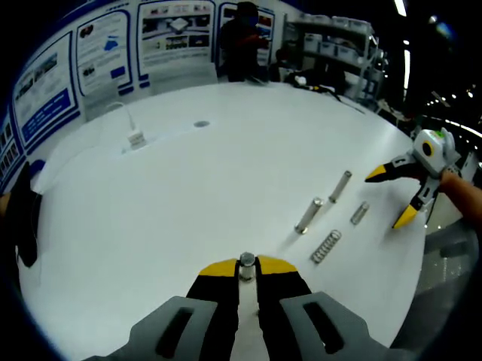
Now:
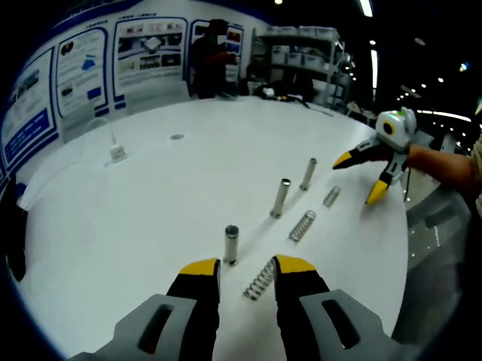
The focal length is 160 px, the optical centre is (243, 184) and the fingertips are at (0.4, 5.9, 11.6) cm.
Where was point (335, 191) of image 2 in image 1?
[364, 207]
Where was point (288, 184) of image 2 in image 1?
[319, 204]
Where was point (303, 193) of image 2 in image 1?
[331, 205]
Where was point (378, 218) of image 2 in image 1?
[400, 243]
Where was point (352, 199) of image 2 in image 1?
[378, 217]
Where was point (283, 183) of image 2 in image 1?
[314, 202]
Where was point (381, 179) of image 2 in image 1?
[412, 204]
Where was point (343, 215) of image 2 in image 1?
[368, 236]
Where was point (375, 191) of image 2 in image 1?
[404, 216]
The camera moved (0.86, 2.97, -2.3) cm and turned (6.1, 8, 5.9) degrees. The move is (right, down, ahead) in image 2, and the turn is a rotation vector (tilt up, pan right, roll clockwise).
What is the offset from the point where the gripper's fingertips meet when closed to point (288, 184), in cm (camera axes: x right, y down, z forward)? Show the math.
Same point in image 1: (319, 204)
Lens distortion: small
Corrected for the turn = (319, 204) rotated by (-6.1, -8, -5.9) degrees = (297, 213)
Disparity in y = 213 - 184 = 29 px
Pixels from centre = 213 - 184 = 29 px
Depth = (focal length × move down - pixels from centre × move ahead) / disparity = (160 × 2.97 - 29 × (-2.3)) / 29 = (475.2 - (-66.7)) / 29 = 541.9 / 29 = 18.7 cm
Right of the camera ≈ 5.4 cm
Down from the camera ≈ 0.1 cm
From the fingertips = (right, down, depth) - fingertips = (5.4, 0.1, 18.7) - (0.4, 5.9, 11.6) = (5.0, -5.8, 7.1) cm
Between the fingers? no
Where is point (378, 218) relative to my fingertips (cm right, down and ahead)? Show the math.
Same point in image 1: (400, 243)
Lens distortion: too large to triangulate
Estimated depth ≈ 21.3 cm
Right of the camera ≈ 25.0 cm
Down from the camera ≈ 6.4 cm
From the fingertips = (right, down, depth) - fingertips = (25.0, 6.4, 21.3) - (0.4, 5.9, 11.6) = (24.6, 0.5, 9.7) cm
Between the fingers? no
